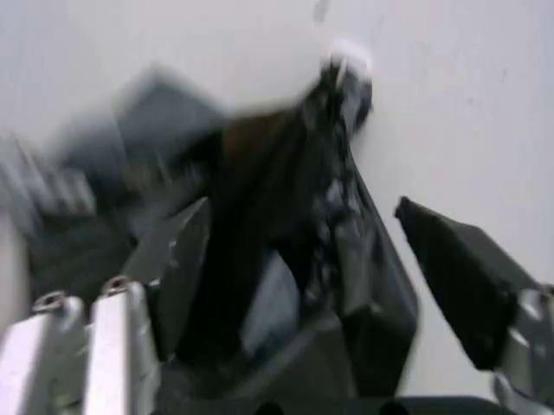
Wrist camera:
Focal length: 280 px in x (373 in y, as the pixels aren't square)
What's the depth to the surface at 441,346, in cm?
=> 32.2 centimetres
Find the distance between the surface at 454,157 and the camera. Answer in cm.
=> 31.4 centimetres
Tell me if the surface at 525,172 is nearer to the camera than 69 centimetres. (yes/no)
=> yes
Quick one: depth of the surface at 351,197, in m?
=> 0.281 metres
